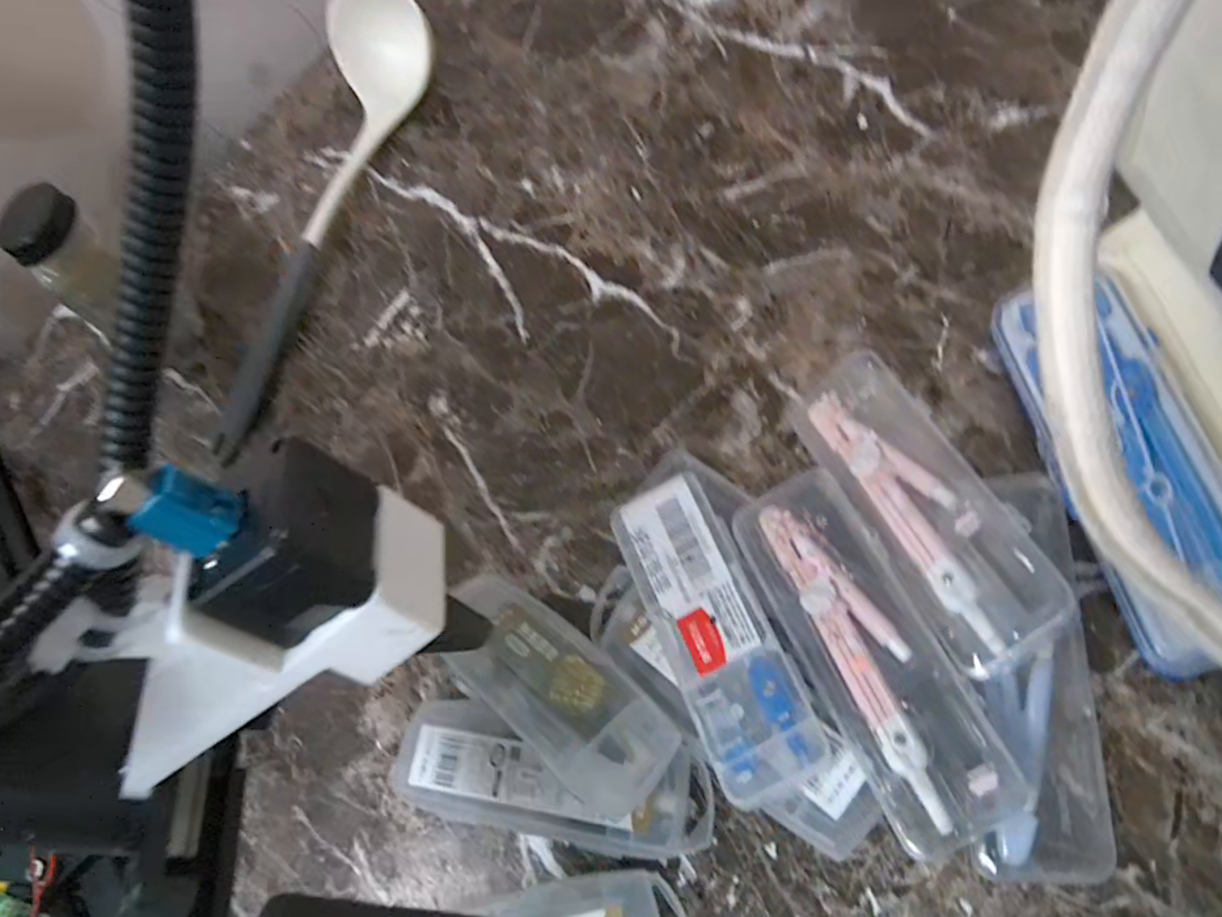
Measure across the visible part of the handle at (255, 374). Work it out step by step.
Physical size ≈ 13.5 cm
Opposite edges: (218, 462), (313, 240)
Size in pixels = sqrt((313 - 218)^2 + (462 - 240)^2) = 241 px
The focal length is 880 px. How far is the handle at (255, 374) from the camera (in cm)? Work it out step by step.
Depth = focal length * physical size / size in pixels = 880 * 13.5 / 241 = 49.3 cm
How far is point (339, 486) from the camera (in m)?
0.190
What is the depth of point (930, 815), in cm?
29.5
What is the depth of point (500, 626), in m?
0.377
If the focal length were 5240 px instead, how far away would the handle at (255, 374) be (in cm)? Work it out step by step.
Depth = focal length * physical size / size in pixels = 5240 * 13.5 / 241 = 293.5 cm
